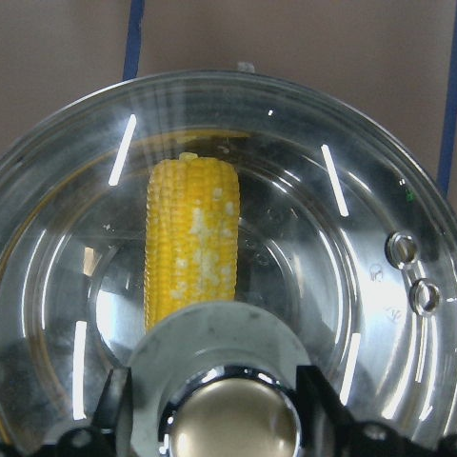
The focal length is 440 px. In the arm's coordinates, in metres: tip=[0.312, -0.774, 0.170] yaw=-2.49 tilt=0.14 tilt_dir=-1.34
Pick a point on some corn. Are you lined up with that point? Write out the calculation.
Corn: pixel (192, 189)
Where the gripper would land: (211, 387)
Gap right in the picture ≈ 0.000 m
Gap up in the picture ≈ 0.078 m
Picture right, in the arm's axes = (cos(yaw), sin(yaw)) = (cos(-2.49), sin(-2.49)) = (-0.795, -0.606)
Picture up, in the arm's axes = (-sin(yaw), cos(yaw)) = (0.606, -0.795)
Move = gap right × picture right + gap up × picture up = 0.000 × (-0.795, -0.606) + 0.078 × (0.606, -0.795) = (0.047, -0.062) m
New position = tip + move = (0.312, -0.774) + (0.047, -0.062) = (0.359, -0.836) m
Length of the move = √(0.047² + (-0.062)²) = 0.078 m
Lined up (within 0.02 m)? 0.078 ≥ 0.02, so no
